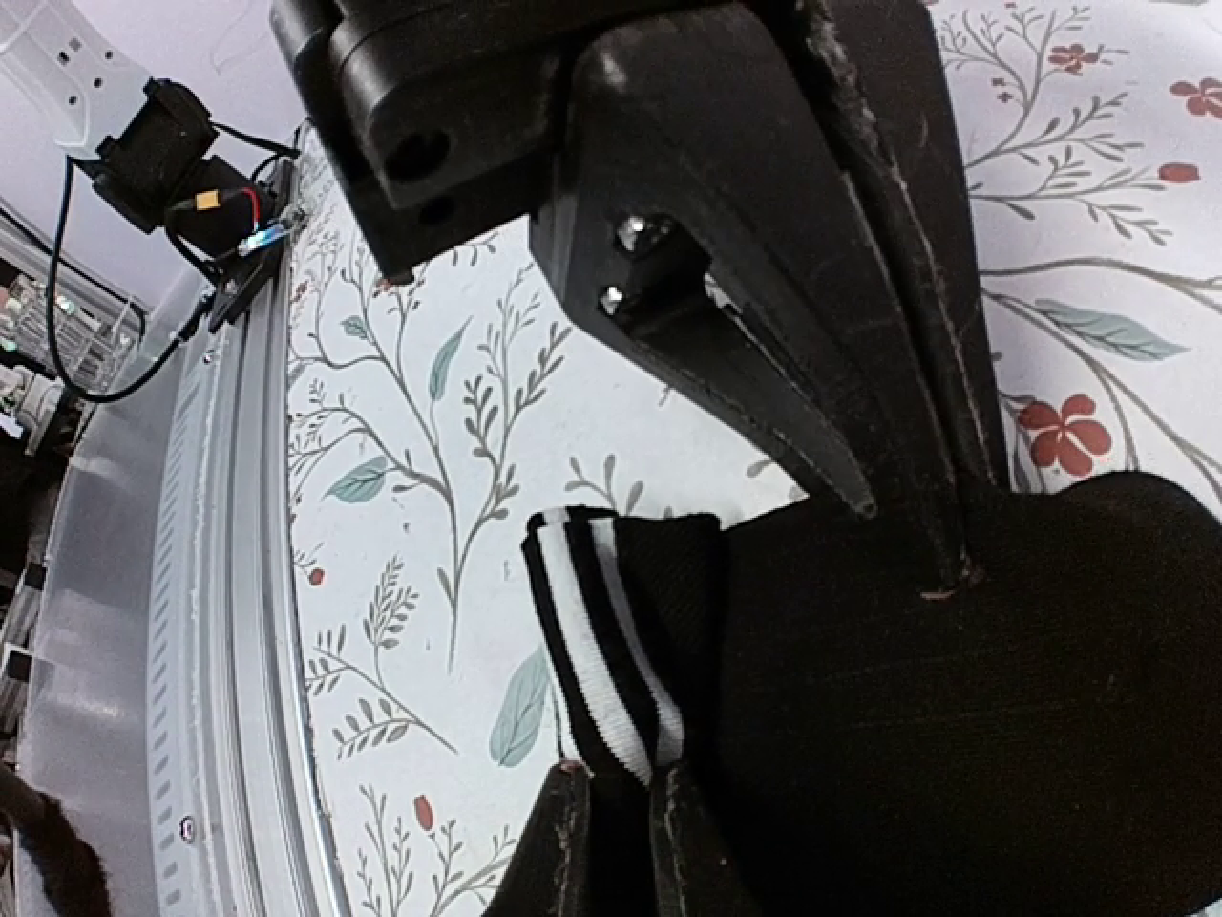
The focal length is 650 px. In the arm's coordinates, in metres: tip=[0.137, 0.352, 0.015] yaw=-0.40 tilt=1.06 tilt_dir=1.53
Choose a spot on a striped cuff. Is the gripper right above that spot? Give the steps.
Striped cuff: pixel (602, 661)
Where the gripper would land: (658, 786)
Error right in the picture ≈ 0.005 m (measured in the arm's xy plane; from this camera angle, the point appears left of the landing spot)
Error up in the picture ≈ 0.018 m
Picture right, in the arm's axes = (cos(yaw), sin(yaw)) = (cos(-0.40), sin(-0.40)) = (0.921, -0.389)
Picture up, in the arm's axes = (-sin(yaw), cos(yaw)) = (0.389, 0.921)
Move = error right × picture right + error up × picture up = 0.005 × (0.921, -0.389) + 0.018 × (0.389, 0.921) = (0.012, 0.015) m
New position = tip + move = (0.137, 0.352) + (0.012, 0.015) = (0.149, 0.367) m
Length of the move = √(0.012² + 0.015²) = 0.019 m
Lined up (within 0.02 m)? 0.019 < 0.02, so yes
